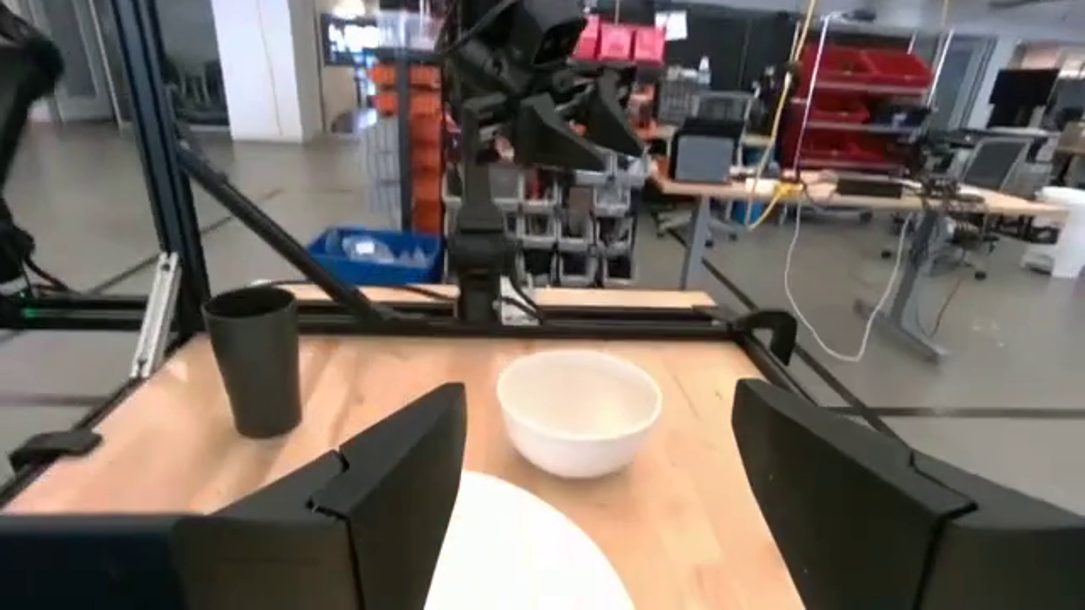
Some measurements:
[request] From end to end, how long is the cup at pixel <256, 354>?
[reply] 14.4 cm
[request] Looking at this photo, what's the depth of the cup at pixel <256, 354>?
[reply] 47.3 cm
